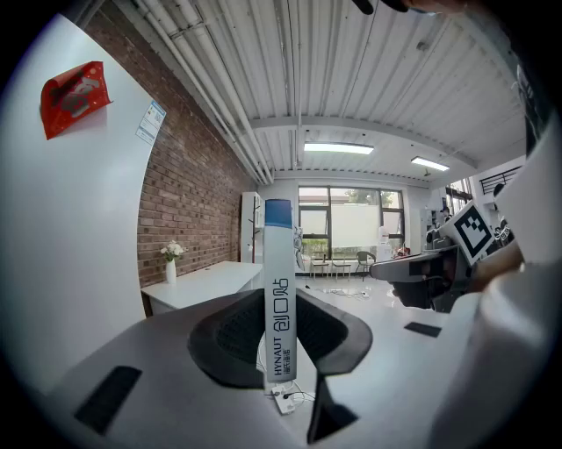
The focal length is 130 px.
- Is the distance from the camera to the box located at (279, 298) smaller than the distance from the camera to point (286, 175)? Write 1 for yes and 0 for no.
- 1
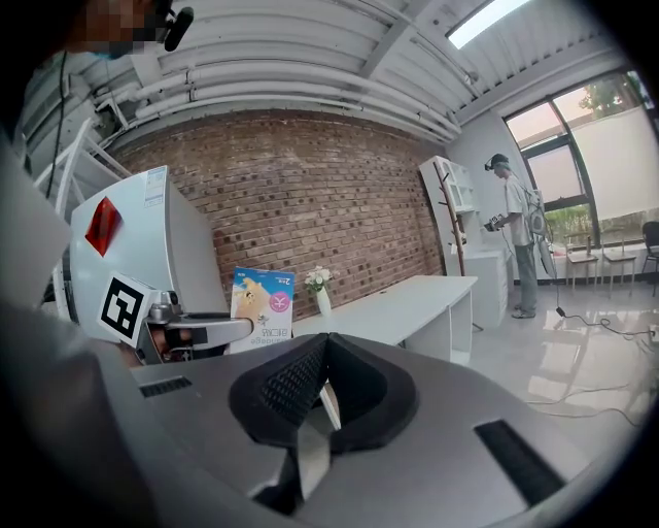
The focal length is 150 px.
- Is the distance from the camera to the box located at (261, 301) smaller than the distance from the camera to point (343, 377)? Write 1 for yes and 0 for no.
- 0
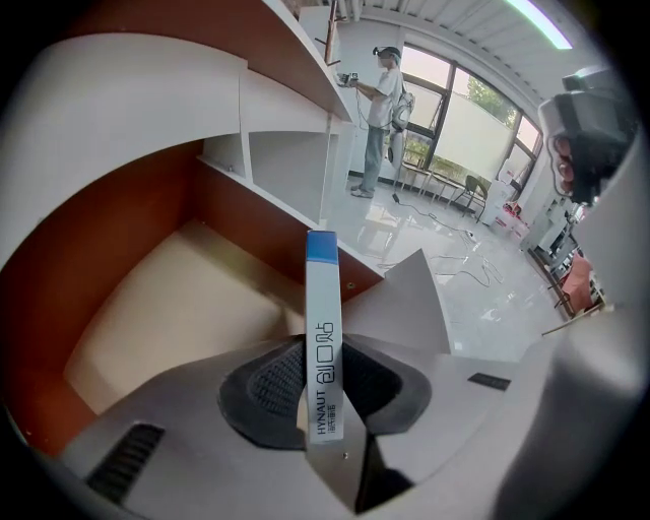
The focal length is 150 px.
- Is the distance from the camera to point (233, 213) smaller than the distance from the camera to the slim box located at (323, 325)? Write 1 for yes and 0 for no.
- 0
